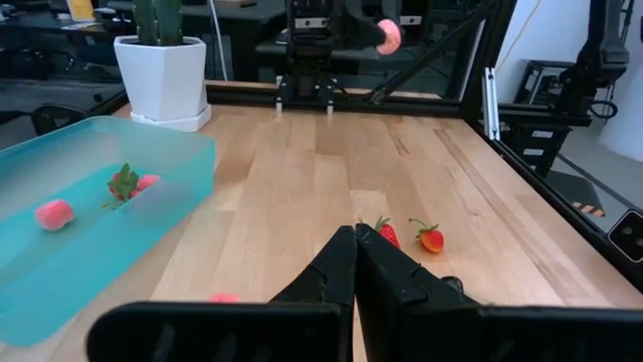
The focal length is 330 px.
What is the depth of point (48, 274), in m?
0.231
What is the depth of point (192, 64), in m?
0.523
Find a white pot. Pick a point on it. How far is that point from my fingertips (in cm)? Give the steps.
Where the fingertips would meet: pixel (354, 241), depth: about 11.0 cm
White pot: pixel (162, 69), depth: about 49.4 cm
Ahead = object depth - fingertip depth = 49.4 - 11.0 = 38.4 cm
Right of the fingertips: about -25.8 cm
Down from the fingertips: about -19.4 cm
Distance = sqrt(ahead^2 + right^2 + down^2) = sqrt(38.4^2 + (-25.8)^2 + (-19.4)^2) = 50.2 cm
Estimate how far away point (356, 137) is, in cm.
60.5
